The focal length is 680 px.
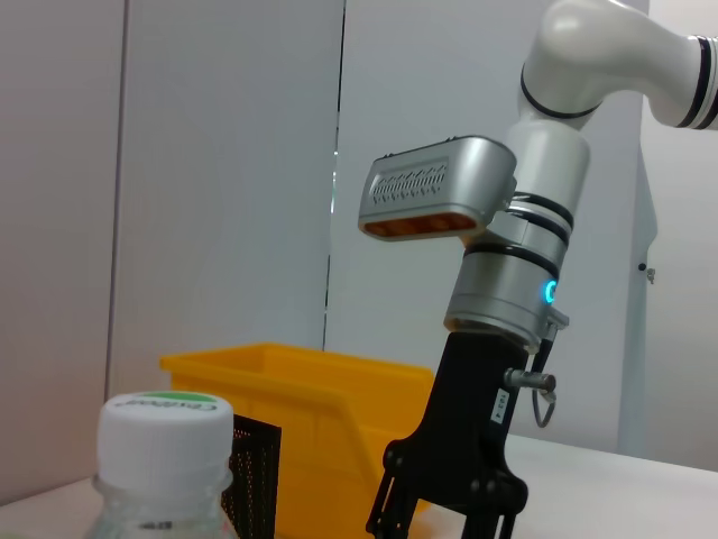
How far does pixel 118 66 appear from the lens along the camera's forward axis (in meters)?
0.627

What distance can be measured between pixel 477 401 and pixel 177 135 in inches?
17.92

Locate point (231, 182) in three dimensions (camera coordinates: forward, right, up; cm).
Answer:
(77.9, -13.6, 10.3)

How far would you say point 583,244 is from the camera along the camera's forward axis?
0.866 metres

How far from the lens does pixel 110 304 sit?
2.089 ft

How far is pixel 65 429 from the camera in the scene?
60.2 cm

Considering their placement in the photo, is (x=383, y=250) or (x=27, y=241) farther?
(x=383, y=250)

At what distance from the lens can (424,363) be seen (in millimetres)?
939

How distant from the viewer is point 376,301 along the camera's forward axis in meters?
0.964

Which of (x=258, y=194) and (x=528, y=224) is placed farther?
(x=258, y=194)

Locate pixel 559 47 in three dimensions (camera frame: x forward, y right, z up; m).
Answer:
(0.427, 0.128, 0.139)

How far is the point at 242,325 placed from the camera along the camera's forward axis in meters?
0.813

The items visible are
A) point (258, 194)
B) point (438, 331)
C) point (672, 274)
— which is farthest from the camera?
point (672, 274)

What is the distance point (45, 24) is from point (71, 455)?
366mm

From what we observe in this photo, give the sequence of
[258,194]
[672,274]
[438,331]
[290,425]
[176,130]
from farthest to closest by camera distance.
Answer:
[672,274] → [438,331] → [258,194] → [176,130] → [290,425]

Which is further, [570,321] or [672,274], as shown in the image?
[672,274]

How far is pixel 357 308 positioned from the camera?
97.5 cm

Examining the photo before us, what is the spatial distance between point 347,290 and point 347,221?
0.099m

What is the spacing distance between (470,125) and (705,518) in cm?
53.7

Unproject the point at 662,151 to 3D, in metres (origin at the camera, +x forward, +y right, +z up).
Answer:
(1.707, 0.769, 0.300)

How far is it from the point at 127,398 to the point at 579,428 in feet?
2.599

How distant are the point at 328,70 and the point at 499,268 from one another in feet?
2.051

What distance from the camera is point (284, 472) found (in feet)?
1.669
